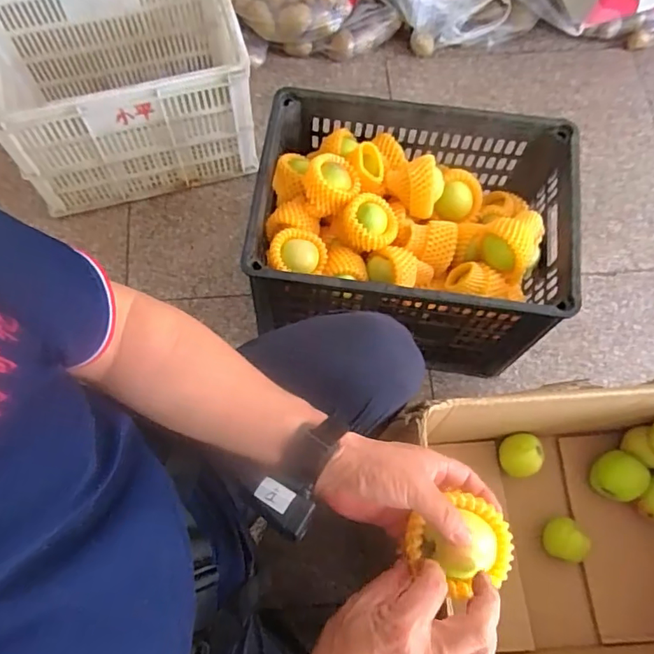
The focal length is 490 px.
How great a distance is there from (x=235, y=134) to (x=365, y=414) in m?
0.750

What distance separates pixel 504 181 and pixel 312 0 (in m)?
0.628

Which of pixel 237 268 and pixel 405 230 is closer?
pixel 405 230

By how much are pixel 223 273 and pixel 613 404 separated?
0.768m

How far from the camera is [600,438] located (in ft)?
2.452

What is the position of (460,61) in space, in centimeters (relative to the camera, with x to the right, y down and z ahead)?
(33.2, -65.9, 138.3)

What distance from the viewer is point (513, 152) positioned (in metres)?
0.949

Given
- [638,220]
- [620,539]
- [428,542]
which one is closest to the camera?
[428,542]

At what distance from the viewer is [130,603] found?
27.9 cm

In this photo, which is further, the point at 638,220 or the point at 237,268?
the point at 638,220

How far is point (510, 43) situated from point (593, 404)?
3.671 ft

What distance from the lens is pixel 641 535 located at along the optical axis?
0.701 m

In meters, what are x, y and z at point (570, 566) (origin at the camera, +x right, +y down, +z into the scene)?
(0.336, 0.334, 0.662)

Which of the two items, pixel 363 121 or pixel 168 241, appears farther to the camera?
pixel 168 241

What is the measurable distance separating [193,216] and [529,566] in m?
0.948

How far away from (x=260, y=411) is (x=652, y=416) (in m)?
0.555

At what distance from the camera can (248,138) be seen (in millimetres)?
1095

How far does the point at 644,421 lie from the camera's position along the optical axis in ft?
2.279

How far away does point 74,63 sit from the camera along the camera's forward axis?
1155 mm

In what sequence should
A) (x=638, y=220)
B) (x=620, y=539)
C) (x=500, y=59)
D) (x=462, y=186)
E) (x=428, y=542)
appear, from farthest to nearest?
1. (x=500, y=59)
2. (x=638, y=220)
3. (x=462, y=186)
4. (x=620, y=539)
5. (x=428, y=542)

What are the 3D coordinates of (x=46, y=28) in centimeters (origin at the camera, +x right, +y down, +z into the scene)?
(-58.0, -59.9, 107.7)

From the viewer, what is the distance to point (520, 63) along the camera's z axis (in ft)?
4.533

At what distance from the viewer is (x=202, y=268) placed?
1.084 meters
